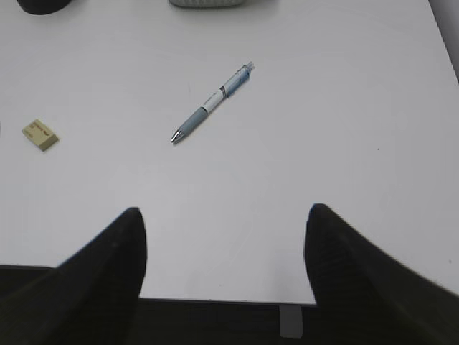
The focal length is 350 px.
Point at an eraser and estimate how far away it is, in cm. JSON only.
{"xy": [40, 134], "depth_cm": 37.7}
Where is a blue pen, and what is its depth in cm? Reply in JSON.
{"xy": [213, 101], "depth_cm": 39.8}
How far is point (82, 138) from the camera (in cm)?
38.6
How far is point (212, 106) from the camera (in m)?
0.397
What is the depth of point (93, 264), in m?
0.083
